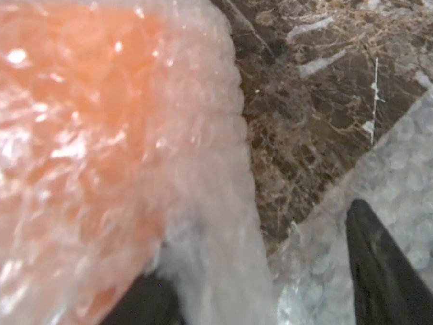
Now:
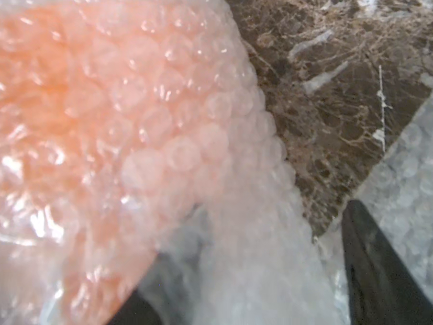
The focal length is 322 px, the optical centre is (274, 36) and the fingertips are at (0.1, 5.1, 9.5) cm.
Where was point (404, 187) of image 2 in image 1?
[390, 180]
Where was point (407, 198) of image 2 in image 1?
[392, 192]
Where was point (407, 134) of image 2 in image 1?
[401, 126]
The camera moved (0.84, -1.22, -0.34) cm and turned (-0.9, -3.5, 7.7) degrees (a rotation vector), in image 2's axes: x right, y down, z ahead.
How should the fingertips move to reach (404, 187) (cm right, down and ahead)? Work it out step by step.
Match in image 1: (390, 180)
Lens distortion: small
Corrected for the turn = (390, 180) rotated by (0.9, 3.5, -7.7) degrees = (430, 159)
Shift in y = 159 - 187 = -28 px
Pixels from centre = 159 - 36 = 123 px
Depth = (focal length · move down - pixels from centre · move ahead) / shift = (322 · (-1.22) - 123 · (-0.34)) / (-28) = (-392.84 - (-41.82)) / (-28) = -351.02 / (-28) = 12.5 cm
Right of the camera ≈ 5.0 cm
Down from the camera ≈ 5.5 cm
Offset = (right, down, depth) - fingertips = (5.0, 5.5, 12.5) - (0.1, 5.1, 9.5) = (4.9, 0.4, 3.0) cm
Between the fingers? no
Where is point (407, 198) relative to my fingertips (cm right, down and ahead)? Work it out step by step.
Match in image 1: (392, 192)
Lens distortion: small
Corrected for the turn = (392, 192) rotated by (0.9, 3.5, -7.7) degrees = (434, 171)
Shift in x = 434 - 407 = 27 px
Pixels from centre = 434 - 274 = 160 px
Depth = (focal length · move right - pixels from centre · move ahead) / shift = (322 · 0.84 - 160 · (-0.34)) / 27 = (270.48 - (-54.4)) / 27 = 324.88 / 27 = 12.0 cm
Right of the camera ≈ 4.9 cm
Down from the camera ≈ 5.7 cm
Offset = (right, down, depth) - fingertips = (4.9, 5.7, 12.0) - (0.1, 5.1, 9.5) = (4.8, 0.6, 2.5) cm
Between the fingers? no
